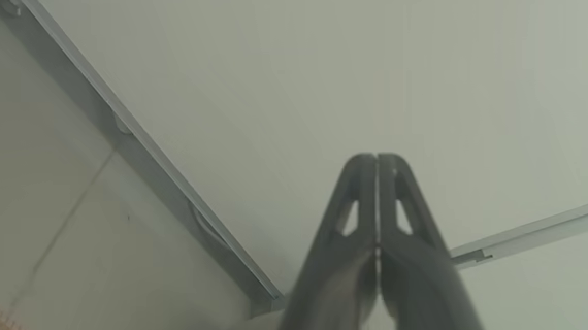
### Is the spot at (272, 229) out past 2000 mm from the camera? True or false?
false

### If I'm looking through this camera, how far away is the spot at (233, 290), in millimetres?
roughly 1095 mm

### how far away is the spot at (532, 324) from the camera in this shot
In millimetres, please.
roughly 1080 mm

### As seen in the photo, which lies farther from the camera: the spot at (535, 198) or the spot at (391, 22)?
the spot at (535, 198)

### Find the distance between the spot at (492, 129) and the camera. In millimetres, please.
roughly 787 mm

